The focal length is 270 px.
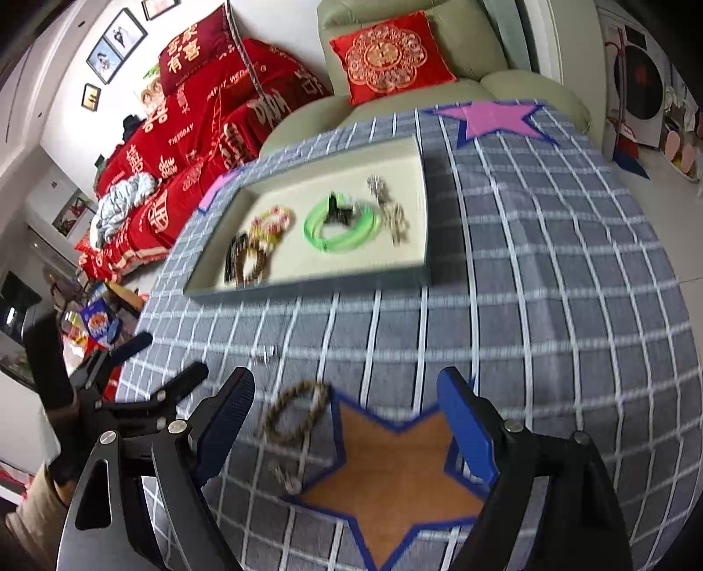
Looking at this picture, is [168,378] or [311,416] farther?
[168,378]

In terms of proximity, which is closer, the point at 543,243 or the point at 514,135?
the point at 543,243

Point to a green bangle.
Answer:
(343, 229)

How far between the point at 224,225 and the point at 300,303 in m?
0.212

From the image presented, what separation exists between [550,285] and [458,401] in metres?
0.147

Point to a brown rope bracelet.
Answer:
[295,417]

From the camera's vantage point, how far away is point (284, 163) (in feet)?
1.496

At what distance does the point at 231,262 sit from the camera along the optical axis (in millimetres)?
329

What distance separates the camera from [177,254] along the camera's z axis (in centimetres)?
45.1

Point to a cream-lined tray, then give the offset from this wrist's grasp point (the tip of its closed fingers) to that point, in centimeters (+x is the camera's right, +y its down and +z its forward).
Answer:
(308, 286), offset (-3.2, -4.9, 10.3)

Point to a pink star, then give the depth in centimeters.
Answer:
(492, 117), 30.6 centimeters

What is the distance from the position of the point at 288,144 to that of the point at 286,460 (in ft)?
2.629

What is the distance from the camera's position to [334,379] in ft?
0.669

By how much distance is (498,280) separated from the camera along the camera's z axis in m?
0.189

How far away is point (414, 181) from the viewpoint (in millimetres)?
283

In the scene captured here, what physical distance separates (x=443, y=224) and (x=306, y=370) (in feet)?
0.598

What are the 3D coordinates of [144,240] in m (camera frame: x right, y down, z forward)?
(-1.299, -0.391, 1.378)

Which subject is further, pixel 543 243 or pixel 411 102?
pixel 411 102

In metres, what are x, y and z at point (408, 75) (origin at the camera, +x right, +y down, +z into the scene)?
(0.223, -0.779, 0.675)

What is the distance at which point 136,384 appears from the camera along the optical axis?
314 mm

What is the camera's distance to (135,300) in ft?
2.480
